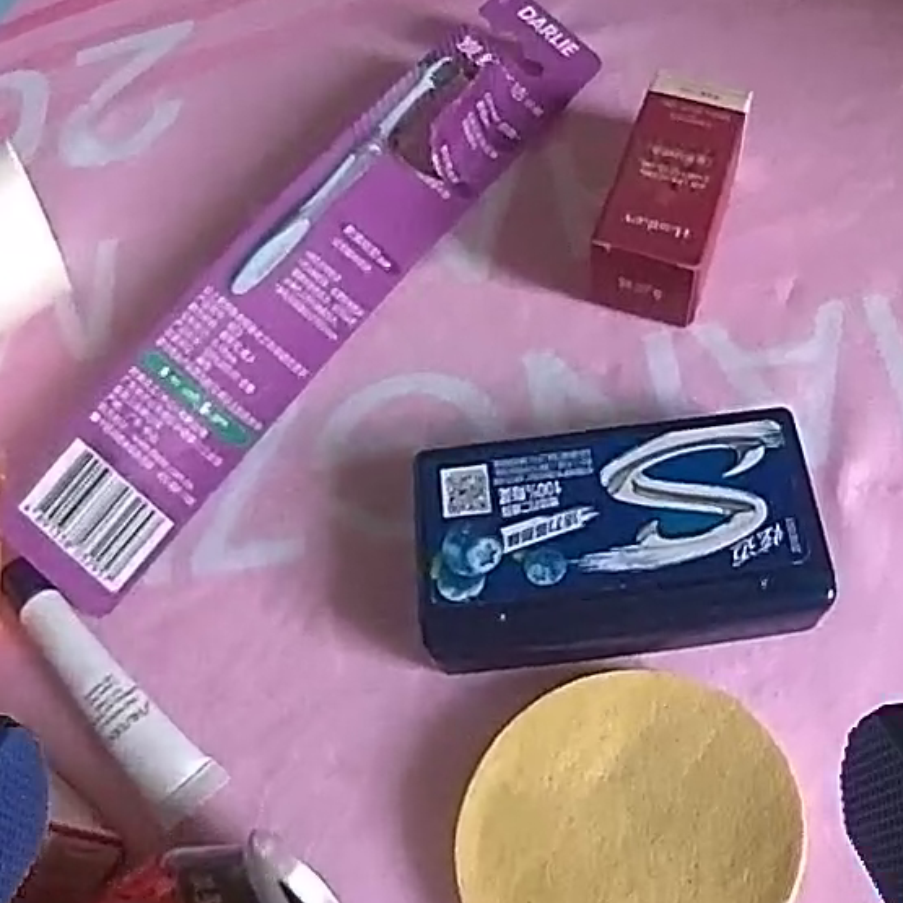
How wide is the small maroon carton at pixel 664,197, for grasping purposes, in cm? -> around 2.9 centimeters
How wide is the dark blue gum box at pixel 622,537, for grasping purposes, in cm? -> around 5.2 centimeters
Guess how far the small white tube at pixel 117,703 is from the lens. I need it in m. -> around 0.225 meters
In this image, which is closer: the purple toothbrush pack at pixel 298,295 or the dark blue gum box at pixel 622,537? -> the dark blue gum box
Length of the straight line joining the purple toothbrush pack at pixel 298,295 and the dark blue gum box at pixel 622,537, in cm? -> around 11.3 centimeters
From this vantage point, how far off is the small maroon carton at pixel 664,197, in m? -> around 0.246 meters
